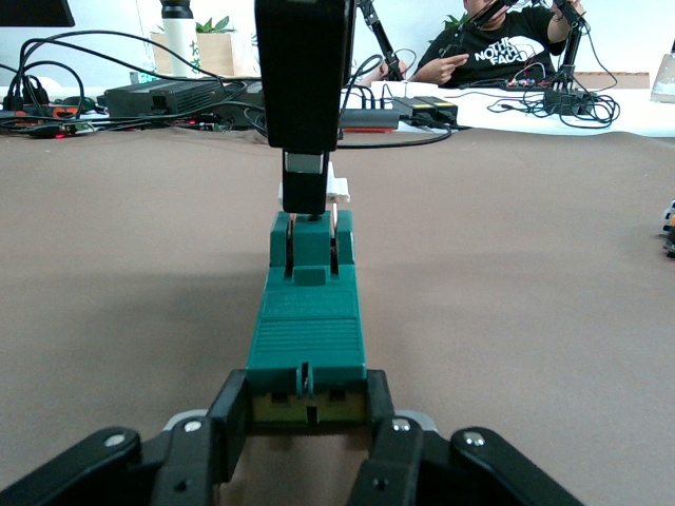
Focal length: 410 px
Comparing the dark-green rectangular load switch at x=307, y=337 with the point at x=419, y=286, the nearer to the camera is the dark-green rectangular load switch at x=307, y=337.
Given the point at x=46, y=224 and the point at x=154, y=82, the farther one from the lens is the point at x=154, y=82.
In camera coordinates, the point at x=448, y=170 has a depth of forty-four centimetres.
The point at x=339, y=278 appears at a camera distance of nineteen centimetres.
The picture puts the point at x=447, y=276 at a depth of twenty-five centimetres.
